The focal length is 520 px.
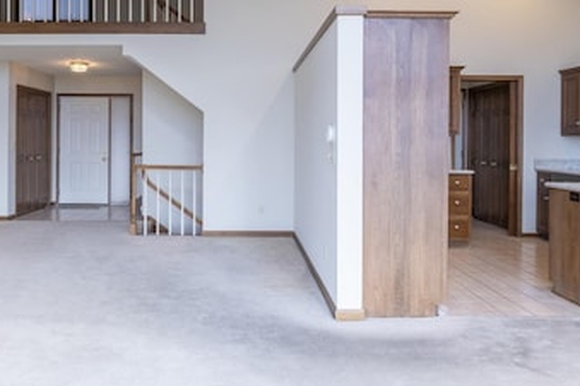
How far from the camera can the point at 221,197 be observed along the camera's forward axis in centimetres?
648

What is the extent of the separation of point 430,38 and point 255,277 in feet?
8.09

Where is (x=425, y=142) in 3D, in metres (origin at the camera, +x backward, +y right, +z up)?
(-3.56, 0.89, 0.35)

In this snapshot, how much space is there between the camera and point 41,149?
8.70m

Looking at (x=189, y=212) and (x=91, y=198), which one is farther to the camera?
(x=91, y=198)

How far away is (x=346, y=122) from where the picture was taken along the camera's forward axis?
11.4ft

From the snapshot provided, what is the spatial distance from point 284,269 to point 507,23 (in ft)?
14.0

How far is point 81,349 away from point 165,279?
155 cm

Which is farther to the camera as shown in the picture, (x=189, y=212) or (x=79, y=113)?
(x=79, y=113)

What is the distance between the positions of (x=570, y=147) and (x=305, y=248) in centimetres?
381

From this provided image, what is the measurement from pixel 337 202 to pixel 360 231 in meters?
0.24

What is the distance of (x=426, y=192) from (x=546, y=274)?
2.08 meters

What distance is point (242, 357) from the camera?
9.67 ft

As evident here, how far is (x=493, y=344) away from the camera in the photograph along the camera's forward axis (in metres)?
3.26

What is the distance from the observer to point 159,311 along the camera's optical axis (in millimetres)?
3665

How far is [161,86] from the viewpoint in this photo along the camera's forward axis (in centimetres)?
695

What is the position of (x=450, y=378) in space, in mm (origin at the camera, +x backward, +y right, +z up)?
(-2776, 792, -915)

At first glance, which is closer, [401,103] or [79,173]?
[401,103]

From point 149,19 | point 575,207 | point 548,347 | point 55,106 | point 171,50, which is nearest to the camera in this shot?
point 548,347

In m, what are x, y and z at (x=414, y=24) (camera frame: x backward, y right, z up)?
(-3.46, 0.82, 1.13)

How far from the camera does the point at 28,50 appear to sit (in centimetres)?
618

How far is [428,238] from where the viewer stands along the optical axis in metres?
3.64

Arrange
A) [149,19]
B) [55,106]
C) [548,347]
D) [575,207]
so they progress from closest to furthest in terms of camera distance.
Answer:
[548,347]
[575,207]
[149,19]
[55,106]
